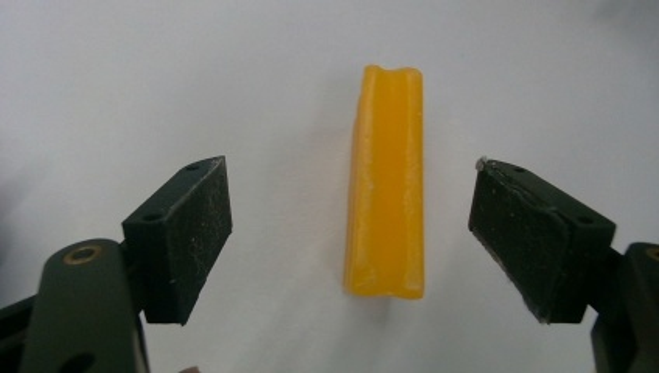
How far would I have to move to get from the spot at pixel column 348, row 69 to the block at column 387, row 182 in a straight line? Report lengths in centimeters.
12.3 centimeters
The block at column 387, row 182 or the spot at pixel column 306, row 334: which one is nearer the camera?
the block at column 387, row 182
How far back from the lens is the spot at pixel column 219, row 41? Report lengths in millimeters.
249 millimeters
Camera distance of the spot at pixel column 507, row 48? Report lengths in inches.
9.7 inches
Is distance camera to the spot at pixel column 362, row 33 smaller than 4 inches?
no
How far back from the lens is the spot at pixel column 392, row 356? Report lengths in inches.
7.4 inches
